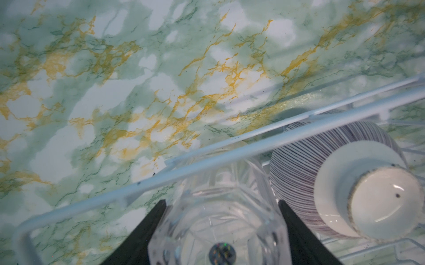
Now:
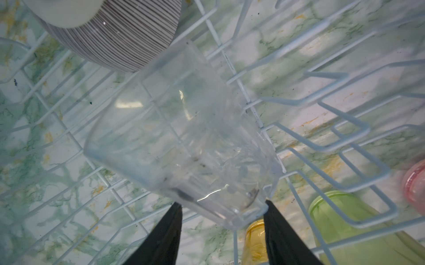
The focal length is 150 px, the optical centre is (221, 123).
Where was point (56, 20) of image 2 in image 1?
[337, 227]
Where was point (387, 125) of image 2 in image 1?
out of view
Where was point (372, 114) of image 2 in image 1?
out of view
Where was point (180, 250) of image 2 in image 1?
out of view
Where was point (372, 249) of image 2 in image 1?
out of view
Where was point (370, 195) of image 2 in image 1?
out of view
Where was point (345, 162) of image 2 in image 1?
out of view
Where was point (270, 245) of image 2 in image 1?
on the gripper
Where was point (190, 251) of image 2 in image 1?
out of view
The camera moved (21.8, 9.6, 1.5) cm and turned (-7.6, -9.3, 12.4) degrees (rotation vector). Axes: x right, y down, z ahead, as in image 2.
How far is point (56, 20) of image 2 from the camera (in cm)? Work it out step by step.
Match in image 1: (337, 227)
Lens distortion: small, but non-square pixels can throw off triangulation
Depth by eye ≈ 9.0 cm
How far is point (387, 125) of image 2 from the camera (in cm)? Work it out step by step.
Match in image 1: out of view, so can't triangulate
Depth by eye ≈ 14.8 cm
